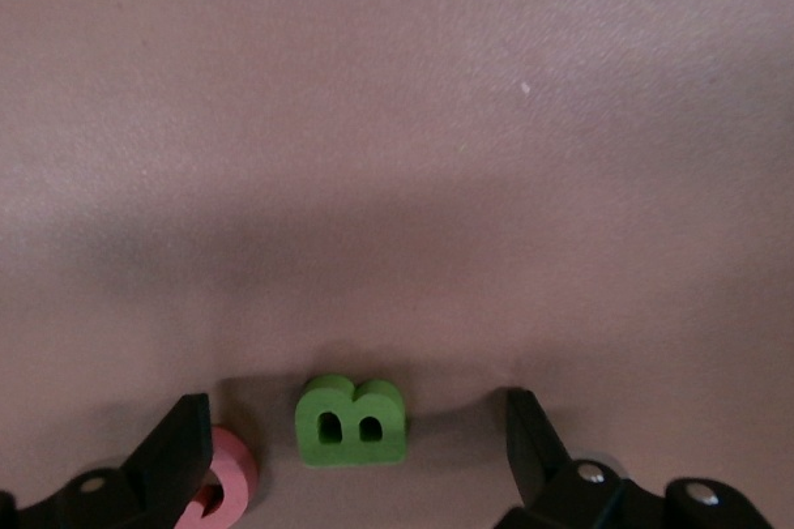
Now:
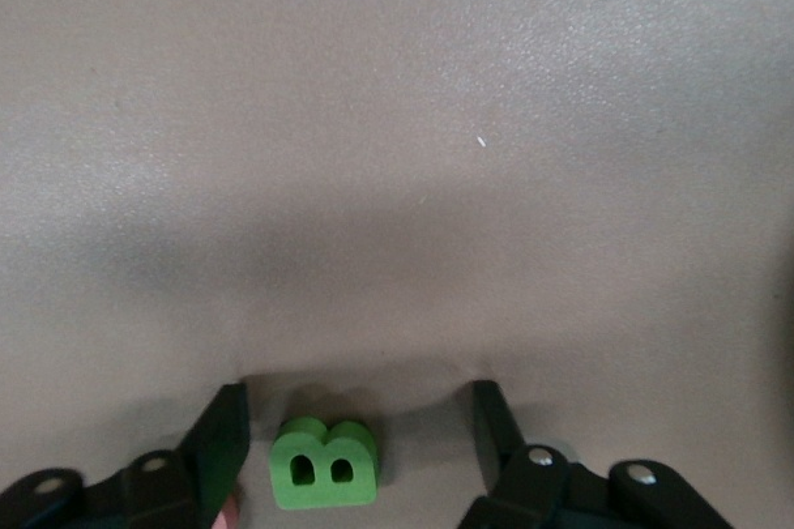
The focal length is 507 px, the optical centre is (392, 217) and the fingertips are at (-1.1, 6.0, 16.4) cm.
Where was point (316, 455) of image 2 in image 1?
[344, 412]
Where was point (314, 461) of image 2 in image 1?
[341, 419]
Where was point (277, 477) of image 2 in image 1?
[303, 435]
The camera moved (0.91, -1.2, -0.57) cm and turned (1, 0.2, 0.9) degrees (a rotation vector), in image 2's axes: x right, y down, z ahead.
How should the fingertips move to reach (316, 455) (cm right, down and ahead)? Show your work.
Match in image 1: (344, 412)
Lens distortion: small
With the camera's turn undone = (344, 412) rotated by (-1, -0.2, -0.9) degrees = (345, 423)
Shift in y = 423 - 455 = -32 px
Pixels from centre = 423 - 217 = 206 px
Depth = (focal length * move down - pixels from centre * move ahead) / shift = (507 * (-1.2) - 206 * (-0.57)) / (-32) = (-608.4 - (-117.42)) / (-32) = -490.98 / (-32) = 15.3 cm
Right of the camera = (x - centre x) * depth / focal length = (316 - 392) * 15.3 / 507 = -2.3 cm
Down from the camera = (y - centre y) * depth / focal length = (455 - 217) * 15.3 / 507 = 7.2 cm
Offset = (right, down, depth) - fingertips = (-2.3, 7.2, 15.3) - (-1.1, 6.0, 16.4) = (-1.2, 1.2, -1.1) cm
Would closing now pinch that exact spot? maybe
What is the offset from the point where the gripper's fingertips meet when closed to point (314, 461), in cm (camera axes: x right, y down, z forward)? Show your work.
Match in image 1: (341, 419)
Lens distortion: small
With the camera's turn undone = (341, 419) rotated by (-1, -0.2, -0.9) degrees = (342, 430)
Shift in y = 430 - 461 = -31 px
Pixels from centre = 430 - 217 = 213 px
Depth = (focal length * move down - pixels from centre * move ahead) / shift = (507 * (-1.2) - 213 * (-0.57)) / (-31) = (-608.4 - (-121.41)) / (-31) = -486.99 / (-31) = 15.7 cm
Right of the camera = (x - centre x) * depth / focal length = (314 - 392) * 15.7 / 507 = -2.4 cm
Down from the camera = (y - centre y) * depth / focal length = (461 - 217) * 15.7 / 507 = 7.6 cm
Offset = (right, down, depth) - fingertips = (-2.4, 7.6, 15.7) - (-1.1, 6.0, 16.4) = (-1.3, 1.6, -0.7) cm
Would closing now pinch that exact spot? maybe
